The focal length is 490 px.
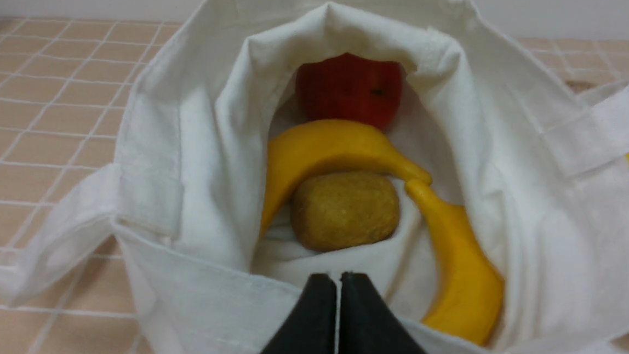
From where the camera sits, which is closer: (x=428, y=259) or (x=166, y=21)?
(x=428, y=259)

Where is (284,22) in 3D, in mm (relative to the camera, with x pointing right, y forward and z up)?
(-15, 255, 79)

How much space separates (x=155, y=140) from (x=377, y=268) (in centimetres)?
14.6

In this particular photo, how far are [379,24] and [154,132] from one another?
121 millimetres

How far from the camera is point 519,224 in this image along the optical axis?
0.251 m

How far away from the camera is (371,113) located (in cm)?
35.6

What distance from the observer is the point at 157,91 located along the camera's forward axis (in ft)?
0.744

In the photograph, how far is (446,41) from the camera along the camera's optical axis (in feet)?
0.801

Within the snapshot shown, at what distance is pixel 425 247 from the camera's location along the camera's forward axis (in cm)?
30.9

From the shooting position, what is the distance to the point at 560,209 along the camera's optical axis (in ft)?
0.804

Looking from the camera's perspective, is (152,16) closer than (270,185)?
No

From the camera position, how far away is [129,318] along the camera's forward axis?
276mm

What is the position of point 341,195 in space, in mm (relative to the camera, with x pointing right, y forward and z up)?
(16, 291, -11)

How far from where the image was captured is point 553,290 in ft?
0.751

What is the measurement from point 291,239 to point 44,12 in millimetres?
439

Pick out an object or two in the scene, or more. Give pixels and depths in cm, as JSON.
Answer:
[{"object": "bag", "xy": [196, 109], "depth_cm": 23.6}, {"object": "banana", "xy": [333, 144], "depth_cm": 30.8}, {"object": "red fruit", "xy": [350, 90], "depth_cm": 34.6}]

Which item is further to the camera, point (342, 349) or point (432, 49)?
point (432, 49)

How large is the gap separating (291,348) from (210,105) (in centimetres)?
17.9
